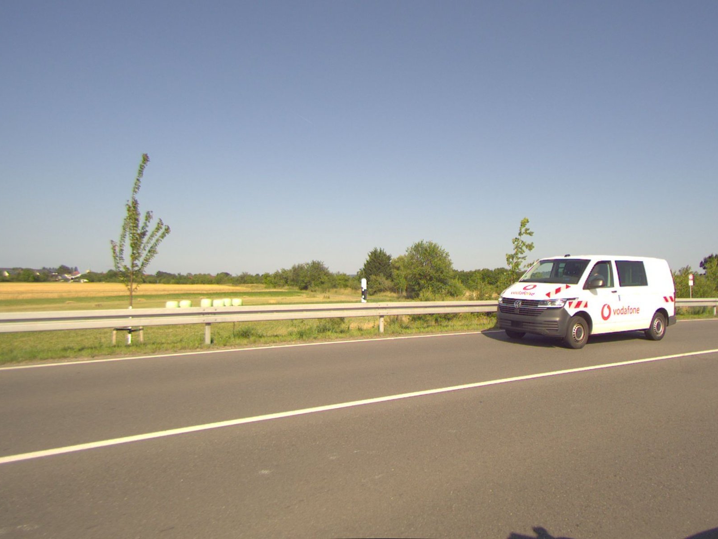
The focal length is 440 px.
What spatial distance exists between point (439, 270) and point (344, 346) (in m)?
67.9

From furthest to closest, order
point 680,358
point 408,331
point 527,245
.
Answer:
point 527,245
point 408,331
point 680,358

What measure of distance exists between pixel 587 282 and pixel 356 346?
5435 mm

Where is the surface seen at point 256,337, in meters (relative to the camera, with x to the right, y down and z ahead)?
(-2.09, 1.35, 9.26)

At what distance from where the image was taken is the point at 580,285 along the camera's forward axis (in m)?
9.48

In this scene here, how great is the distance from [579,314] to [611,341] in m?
1.12

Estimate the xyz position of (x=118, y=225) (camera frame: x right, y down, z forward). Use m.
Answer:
(-6.44, -1.14, 12.34)

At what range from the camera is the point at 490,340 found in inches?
371

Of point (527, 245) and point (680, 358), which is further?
point (527, 245)

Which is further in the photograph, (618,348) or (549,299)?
(549,299)

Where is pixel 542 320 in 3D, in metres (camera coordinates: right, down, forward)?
(4.17, 1.10, 9.78)

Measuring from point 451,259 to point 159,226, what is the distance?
66387 millimetres

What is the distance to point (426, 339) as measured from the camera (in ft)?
31.1

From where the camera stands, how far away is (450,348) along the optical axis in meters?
8.24

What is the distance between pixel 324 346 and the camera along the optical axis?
857 cm

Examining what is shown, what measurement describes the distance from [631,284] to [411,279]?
66.2 meters

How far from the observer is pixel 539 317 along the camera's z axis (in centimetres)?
969

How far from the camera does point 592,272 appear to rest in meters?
11.0

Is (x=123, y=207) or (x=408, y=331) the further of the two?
(x=123, y=207)

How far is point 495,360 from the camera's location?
733 cm

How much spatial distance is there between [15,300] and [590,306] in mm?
70833

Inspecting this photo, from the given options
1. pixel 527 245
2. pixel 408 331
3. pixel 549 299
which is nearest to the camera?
pixel 549 299

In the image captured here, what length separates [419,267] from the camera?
244 feet
